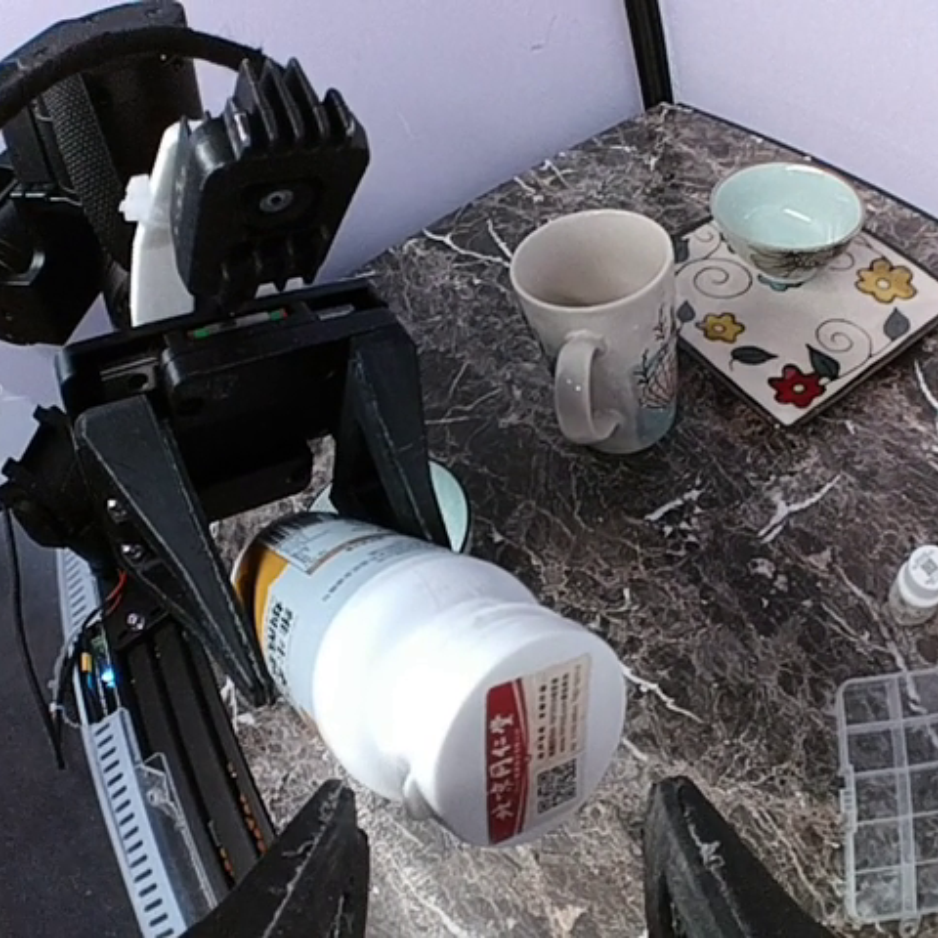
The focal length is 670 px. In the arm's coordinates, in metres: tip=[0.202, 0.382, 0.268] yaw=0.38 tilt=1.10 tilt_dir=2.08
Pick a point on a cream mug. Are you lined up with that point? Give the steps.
Cream mug: pixel (593, 272)
Going straight down, the gripper lands at: (508, 811)
Offset right in the image ≈ 0.018 m
Offset up in the image ≈ 0.325 m
Image right, in the arm's axes = (cos(yaw), sin(yaw)) = (cos(0.38), sin(0.38)) = (0.929, 0.371)
Image up, in the arm's axes = (-sin(yaw), cos(yaw)) = (-0.371, 0.929)
Move = offset right × image right + offset up × image up = 0.018 × (0.929, 0.371) + 0.325 × (-0.371, 0.929) = (-0.104, 0.309) m
Target = tip + move = (0.202, 0.382) + (-0.104, 0.309) = (0.098, 0.691) m
Length of the move = √((-0.104)² + 0.309²) = 0.326 m
Lined up (within 0.02 m)? 0.326 ≥ 0.02, so no
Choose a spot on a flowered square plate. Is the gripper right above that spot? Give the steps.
Flowered square plate: pixel (792, 346)
Going straight down, the gripper lands at: (508, 811)
Offset right in the image ≈ 0.151 m
Offset up in the image ≈ 0.323 m
Image right, in the arm's axes = (cos(yaw), sin(yaw)) = (cos(0.38), sin(0.38)) = (0.929, 0.371)
Image up, in the arm's axes = (-sin(yaw), cos(yaw)) = (-0.371, 0.929)
Move = offset right × image right + offset up × image up = 0.151 × (0.929, 0.371) + 0.323 × (-0.371, 0.929) = (0.020, 0.356) m
Target = tip + move = (0.202, 0.382) + (0.020, 0.356) = (0.222, 0.738) m
Length of the move = √(0.020² + 0.356²) = 0.357 m
Lined up (within 0.02 m)? 0.357 ≥ 0.02, so no
